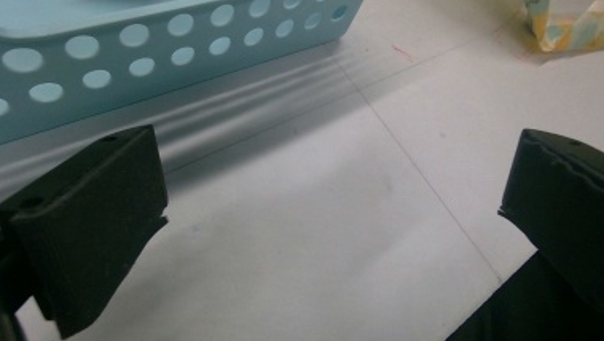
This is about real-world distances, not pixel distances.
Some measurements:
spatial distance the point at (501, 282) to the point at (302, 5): 5.7 inches
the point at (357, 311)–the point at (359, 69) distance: 4.7 inches
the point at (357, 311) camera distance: 5.1 inches
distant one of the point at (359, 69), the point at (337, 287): the point at (359, 69)
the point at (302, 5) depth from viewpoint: 5.5 inches
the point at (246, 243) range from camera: 5.2 inches
